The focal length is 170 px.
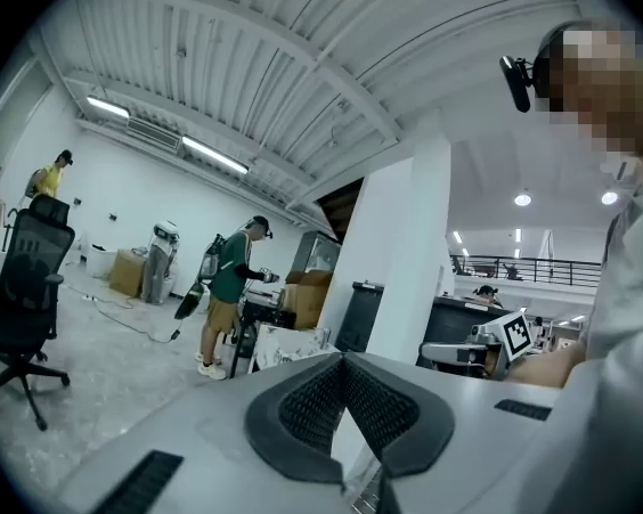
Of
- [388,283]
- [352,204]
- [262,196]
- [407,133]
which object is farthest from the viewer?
[262,196]

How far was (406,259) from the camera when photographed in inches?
34.85

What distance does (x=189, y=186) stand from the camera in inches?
119.32

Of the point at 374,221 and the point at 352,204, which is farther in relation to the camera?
the point at 352,204

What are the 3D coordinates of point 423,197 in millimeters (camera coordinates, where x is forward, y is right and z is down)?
(934, 622, -377)

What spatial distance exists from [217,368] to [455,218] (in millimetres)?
8193

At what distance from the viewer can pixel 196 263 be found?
3.13 m

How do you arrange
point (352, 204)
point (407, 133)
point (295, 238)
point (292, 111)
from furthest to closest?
point (295, 238)
point (352, 204)
point (292, 111)
point (407, 133)

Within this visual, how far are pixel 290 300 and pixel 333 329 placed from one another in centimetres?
54.6

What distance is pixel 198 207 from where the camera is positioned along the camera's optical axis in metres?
3.15

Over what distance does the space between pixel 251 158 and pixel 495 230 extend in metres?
8.26

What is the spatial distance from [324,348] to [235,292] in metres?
0.92

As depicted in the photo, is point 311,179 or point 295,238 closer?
point 311,179

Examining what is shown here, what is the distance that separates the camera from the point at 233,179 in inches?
132.36

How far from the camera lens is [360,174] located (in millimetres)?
1998

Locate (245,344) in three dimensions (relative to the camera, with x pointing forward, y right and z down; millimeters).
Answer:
(1647, -824, 920)

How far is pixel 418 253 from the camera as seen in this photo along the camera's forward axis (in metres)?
0.84

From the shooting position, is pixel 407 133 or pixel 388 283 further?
pixel 407 133

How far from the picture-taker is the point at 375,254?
1.60m

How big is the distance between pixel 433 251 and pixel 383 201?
103.9 cm

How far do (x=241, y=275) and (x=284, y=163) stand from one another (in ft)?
6.29

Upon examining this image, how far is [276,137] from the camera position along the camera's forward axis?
210.9 cm

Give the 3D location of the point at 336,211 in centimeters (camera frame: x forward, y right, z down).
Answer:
(301.3, 26.6, -81.5)
